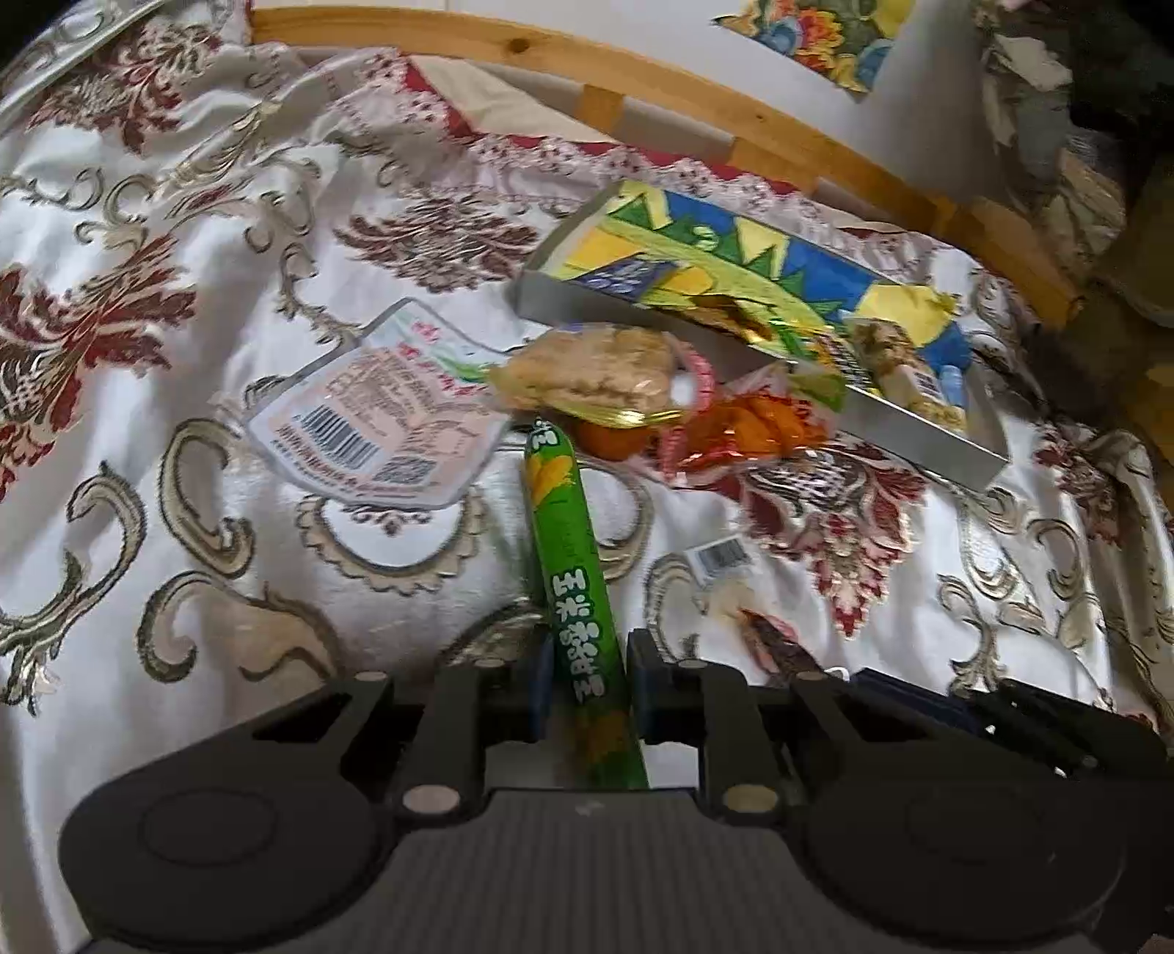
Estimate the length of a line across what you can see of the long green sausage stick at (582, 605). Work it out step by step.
Actual size ≈ 1.6 cm
Opposite edges: (549, 613), (609, 600)
Size in pixels = √((609 - 549)² + (613 - 600)²) = 61 px
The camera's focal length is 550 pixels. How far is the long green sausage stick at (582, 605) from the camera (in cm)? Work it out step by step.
Distance from the camera = focal length · actual size / size in pixels = 550 · 1.6 / 61 = 14.4 cm
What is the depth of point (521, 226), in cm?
39.7
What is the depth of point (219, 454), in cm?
16.4
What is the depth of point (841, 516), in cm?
23.7
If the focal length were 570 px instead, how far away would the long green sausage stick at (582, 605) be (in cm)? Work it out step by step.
Distance from the camera = focal length · actual size / size in pixels = 570 · 1.6 / 61 = 15.0 cm
